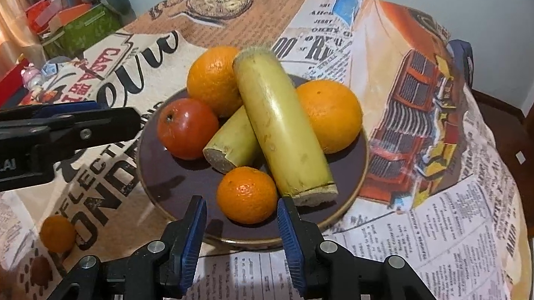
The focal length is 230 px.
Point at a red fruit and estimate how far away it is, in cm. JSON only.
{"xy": [187, 133], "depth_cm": 16.1}
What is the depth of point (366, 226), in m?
0.135
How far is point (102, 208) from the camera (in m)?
0.170
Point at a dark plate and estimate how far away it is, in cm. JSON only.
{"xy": [179, 191], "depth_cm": 16.6}
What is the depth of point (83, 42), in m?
1.050
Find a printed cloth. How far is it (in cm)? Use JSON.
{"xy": [434, 199], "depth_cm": 13.2}
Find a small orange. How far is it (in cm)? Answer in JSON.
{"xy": [247, 195], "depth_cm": 13.1}
